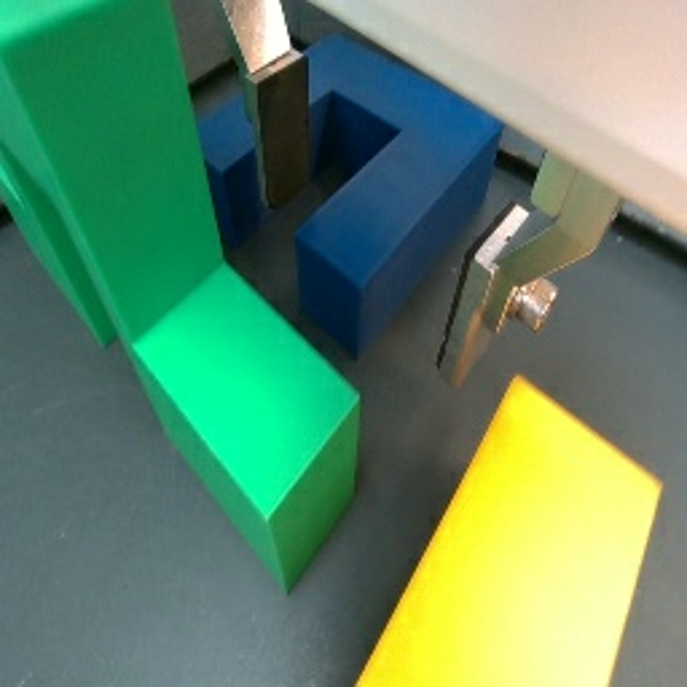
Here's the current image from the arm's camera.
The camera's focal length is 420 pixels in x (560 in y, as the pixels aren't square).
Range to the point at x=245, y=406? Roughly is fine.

10 cm.

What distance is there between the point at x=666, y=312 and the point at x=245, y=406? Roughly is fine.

18 cm.

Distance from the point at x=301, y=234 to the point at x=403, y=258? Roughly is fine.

4 cm.

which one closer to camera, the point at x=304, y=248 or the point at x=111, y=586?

The point at x=111, y=586.

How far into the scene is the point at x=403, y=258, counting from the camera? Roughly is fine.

15 cm.

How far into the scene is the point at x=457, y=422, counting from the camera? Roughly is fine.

15 cm.

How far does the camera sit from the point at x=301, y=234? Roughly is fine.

15 cm.

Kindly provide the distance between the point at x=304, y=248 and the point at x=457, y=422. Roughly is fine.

7 cm.

